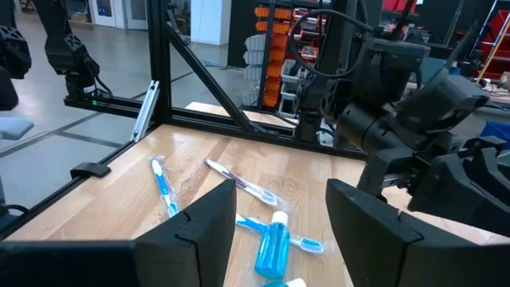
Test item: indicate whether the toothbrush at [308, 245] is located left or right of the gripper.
right
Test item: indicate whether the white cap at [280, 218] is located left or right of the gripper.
right
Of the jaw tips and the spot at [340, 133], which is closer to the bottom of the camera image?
the jaw tips
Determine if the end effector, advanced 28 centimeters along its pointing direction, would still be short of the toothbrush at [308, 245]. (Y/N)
N
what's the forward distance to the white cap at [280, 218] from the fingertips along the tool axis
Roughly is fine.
roughly 21 centimeters
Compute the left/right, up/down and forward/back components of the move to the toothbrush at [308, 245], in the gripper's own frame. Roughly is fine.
6 centimeters to the right / 19 centimeters down / 18 centimeters forward
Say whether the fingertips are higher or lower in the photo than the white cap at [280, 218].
higher
